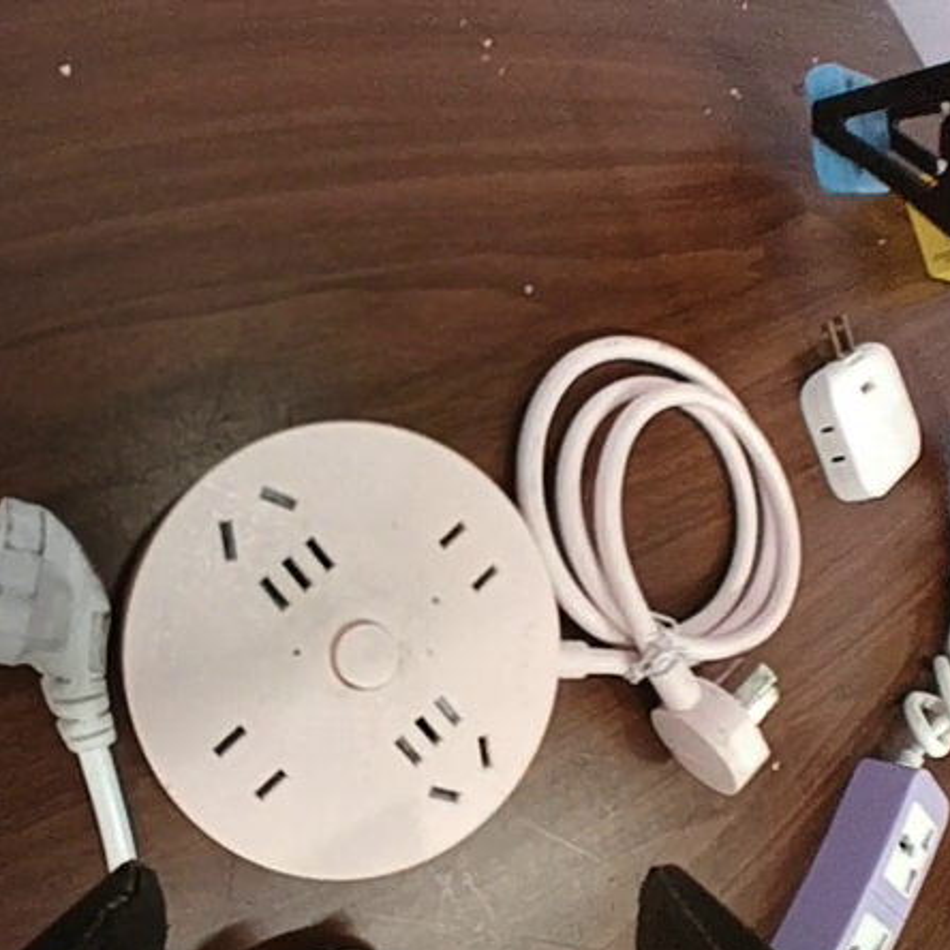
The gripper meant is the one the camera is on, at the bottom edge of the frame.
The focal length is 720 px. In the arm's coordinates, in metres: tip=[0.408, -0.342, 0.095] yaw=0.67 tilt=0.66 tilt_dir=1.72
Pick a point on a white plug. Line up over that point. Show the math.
White plug: at (856, 405)
Spot straight below the gripper: (309, 818)
Gap right in the picture ≈ 0.220 m
Gap up in the picture ≈ 0.126 m
Picture right, in the arm's axes = (cos(yaw), sin(yaw)) = (cos(0.67), sin(0.67)) = (0.784, 0.621)
Picture up, in the arm's axes = (-sin(yaw), cos(yaw)) = (-0.621, 0.784)
Move = gap right × picture right + gap up × picture up = 0.220 × (0.784, 0.621) + 0.126 × (-0.621, 0.784) = (0.094, 0.235) m
New position = tip + move = (0.408, -0.342) + (0.094, 0.235) = (0.502, -0.107) m
Distance to move = √(0.094² + 0.235²) = 0.253 m
Lined up to begin with (within 0.02 m)? 0.253 ≥ 0.02, so no
